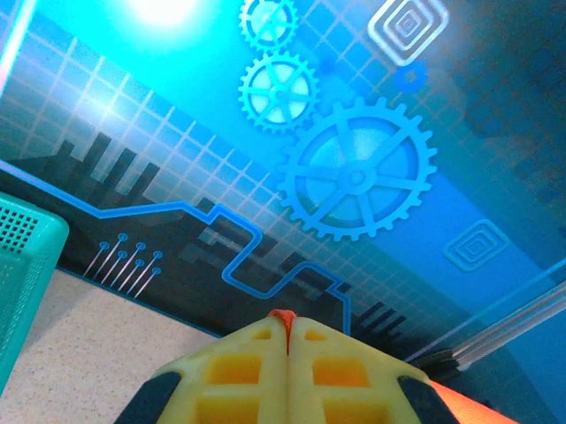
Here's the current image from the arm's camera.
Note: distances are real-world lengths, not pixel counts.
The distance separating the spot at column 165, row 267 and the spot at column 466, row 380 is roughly 0.806 meters.
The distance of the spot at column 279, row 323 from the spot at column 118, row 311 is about 0.694 meters.
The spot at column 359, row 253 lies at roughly 0.717 meters from the camera.
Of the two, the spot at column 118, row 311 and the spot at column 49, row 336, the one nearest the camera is the spot at column 49, row 336.
